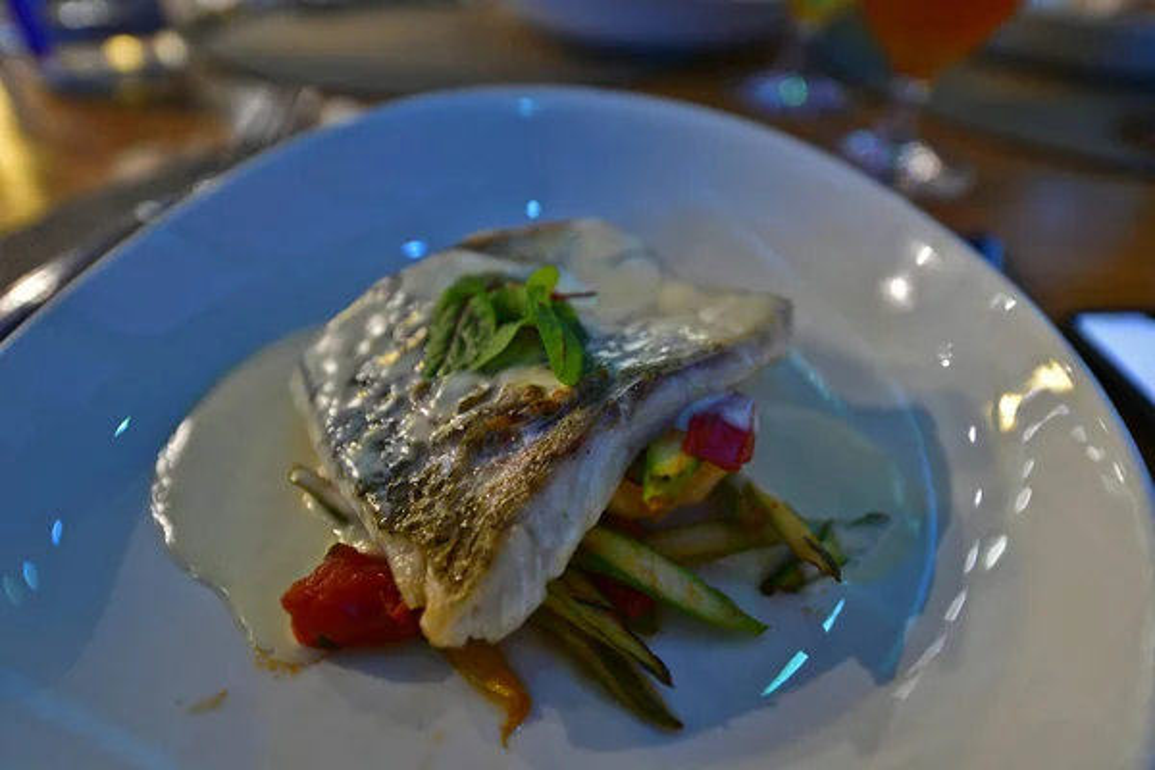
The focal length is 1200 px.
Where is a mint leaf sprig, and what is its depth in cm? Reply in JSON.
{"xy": [505, 326], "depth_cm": 31.2}
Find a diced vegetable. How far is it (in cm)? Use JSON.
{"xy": [661, 580], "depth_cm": 27.6}
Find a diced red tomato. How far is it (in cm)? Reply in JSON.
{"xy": [349, 603], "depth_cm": 26.9}
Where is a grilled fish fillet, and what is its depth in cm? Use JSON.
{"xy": [514, 428], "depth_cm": 28.5}
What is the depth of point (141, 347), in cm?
32.6
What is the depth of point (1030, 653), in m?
0.251
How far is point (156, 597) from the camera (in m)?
0.274
